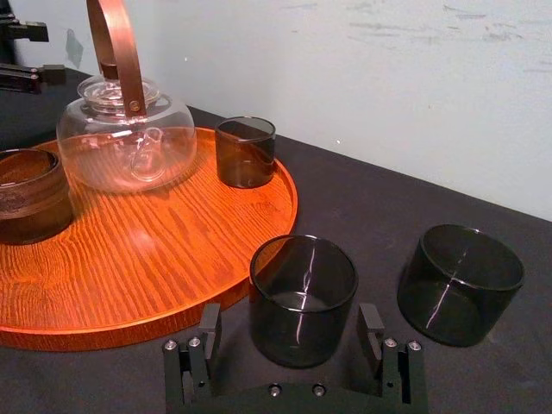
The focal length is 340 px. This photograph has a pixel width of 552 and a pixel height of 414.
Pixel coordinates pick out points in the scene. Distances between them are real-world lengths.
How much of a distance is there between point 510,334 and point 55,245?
14.36 inches

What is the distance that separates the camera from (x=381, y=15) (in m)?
0.379

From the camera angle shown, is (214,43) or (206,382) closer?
(206,382)

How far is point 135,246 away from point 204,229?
0.200 feet

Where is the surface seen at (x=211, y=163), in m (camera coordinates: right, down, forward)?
(-0.082, -0.061, 0.422)

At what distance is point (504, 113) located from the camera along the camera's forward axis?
357 millimetres

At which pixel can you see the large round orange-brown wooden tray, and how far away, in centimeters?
(155, 251), 28.8 centimeters

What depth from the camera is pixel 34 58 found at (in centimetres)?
84.2

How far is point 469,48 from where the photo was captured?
349 mm

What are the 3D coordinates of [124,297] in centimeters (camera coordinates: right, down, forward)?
(-11.2, 6.2, 24.7)

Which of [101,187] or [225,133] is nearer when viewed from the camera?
[101,187]

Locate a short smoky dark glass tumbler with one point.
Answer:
[303, 285]

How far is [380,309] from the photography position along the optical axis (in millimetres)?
255

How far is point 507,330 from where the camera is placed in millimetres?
244

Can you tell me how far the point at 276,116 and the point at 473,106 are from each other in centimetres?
26.5

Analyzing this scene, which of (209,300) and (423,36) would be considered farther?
(423,36)

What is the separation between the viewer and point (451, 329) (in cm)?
22.2

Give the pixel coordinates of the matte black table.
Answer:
(371, 208)

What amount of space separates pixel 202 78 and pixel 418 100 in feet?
1.152

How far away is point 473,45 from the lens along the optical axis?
1.136 feet

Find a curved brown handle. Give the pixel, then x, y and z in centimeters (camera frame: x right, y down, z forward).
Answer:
(129, 71), at (-12.7, -12.2, 29.0)
